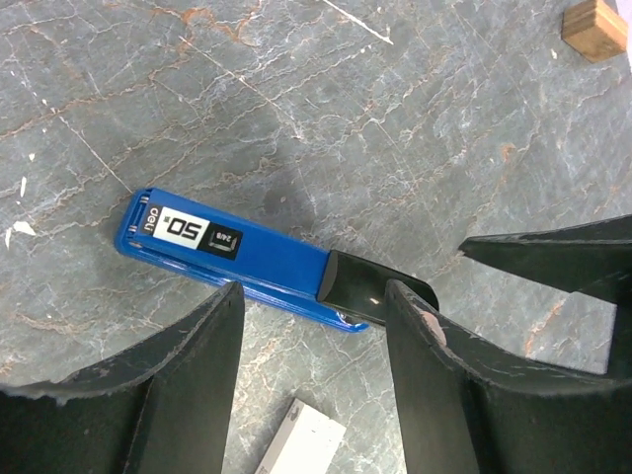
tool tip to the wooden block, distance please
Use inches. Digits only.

15.6

